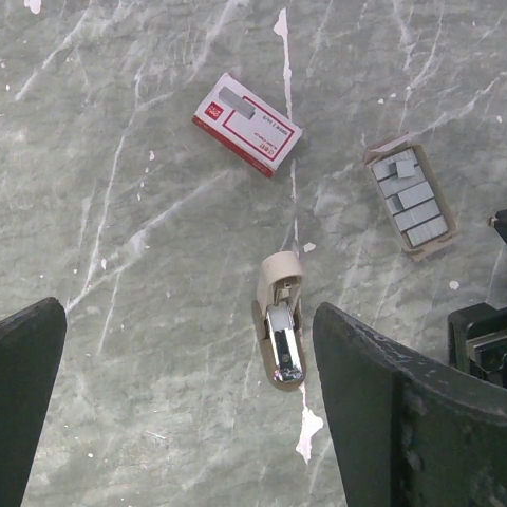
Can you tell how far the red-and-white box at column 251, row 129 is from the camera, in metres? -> I'd say 0.312 metres.
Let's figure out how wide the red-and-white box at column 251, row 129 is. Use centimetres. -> Approximately 4.0 centimetres.
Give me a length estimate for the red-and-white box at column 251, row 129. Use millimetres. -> I'd guess 67 millimetres.
